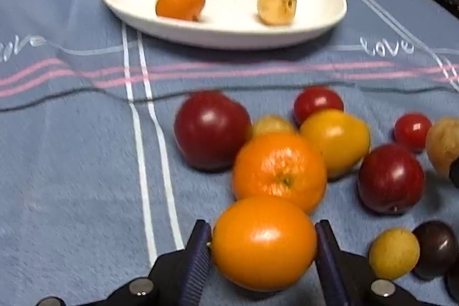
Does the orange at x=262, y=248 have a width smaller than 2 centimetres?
No.
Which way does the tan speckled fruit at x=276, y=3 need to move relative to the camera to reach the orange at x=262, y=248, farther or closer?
closer
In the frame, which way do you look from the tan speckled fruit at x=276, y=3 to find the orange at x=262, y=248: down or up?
down
